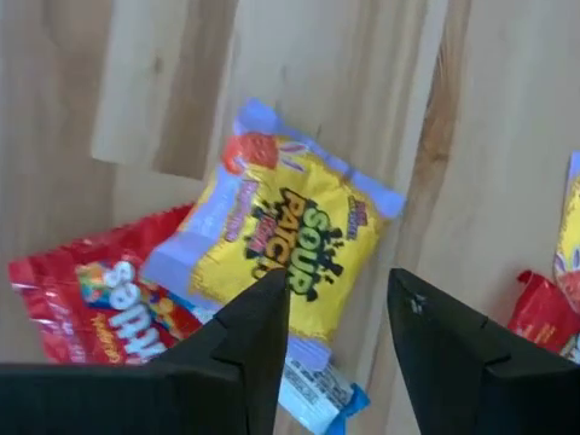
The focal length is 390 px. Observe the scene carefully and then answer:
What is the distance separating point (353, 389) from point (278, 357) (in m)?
0.089

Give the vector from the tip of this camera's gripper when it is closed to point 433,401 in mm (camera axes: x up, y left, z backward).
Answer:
(-17, -13, 33)

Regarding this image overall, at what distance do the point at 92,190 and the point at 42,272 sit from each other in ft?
0.117

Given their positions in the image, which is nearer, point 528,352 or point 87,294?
point 528,352

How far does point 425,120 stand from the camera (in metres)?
0.171

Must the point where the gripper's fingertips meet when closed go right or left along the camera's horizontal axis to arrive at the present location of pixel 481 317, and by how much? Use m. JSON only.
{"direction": "right", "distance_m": 0.022}

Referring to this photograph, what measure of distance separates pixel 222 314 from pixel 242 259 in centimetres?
6.5

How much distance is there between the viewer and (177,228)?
15.7cm

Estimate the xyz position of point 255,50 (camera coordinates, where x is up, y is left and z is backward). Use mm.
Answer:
(68, 14, -160)

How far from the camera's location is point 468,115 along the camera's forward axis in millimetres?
173

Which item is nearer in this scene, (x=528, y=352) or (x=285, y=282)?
(x=528, y=352)

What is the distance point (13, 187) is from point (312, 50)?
12.9 cm

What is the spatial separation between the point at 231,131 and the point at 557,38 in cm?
15.6

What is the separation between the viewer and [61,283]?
0.496ft

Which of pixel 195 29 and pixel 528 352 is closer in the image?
pixel 528 352

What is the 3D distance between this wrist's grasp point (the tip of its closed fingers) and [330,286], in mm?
40

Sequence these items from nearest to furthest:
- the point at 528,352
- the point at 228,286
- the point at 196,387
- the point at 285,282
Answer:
1. the point at 196,387
2. the point at 528,352
3. the point at 285,282
4. the point at 228,286

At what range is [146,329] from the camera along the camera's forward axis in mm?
154

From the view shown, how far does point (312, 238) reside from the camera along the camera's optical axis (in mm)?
149

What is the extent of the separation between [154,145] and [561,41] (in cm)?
18.9

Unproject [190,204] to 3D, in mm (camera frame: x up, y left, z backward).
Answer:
(5, 40, -160)

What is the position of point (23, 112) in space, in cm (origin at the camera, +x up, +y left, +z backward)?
(3.9, 10.0, -15.1)

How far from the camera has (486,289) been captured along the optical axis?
18.1 cm

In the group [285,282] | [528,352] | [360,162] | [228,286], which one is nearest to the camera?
[528,352]

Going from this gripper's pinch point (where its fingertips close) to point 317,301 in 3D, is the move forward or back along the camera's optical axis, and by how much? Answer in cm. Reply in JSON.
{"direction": "forward", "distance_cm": 3.8}

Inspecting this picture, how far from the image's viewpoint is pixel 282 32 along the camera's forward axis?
0.160 metres

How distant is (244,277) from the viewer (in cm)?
14.0
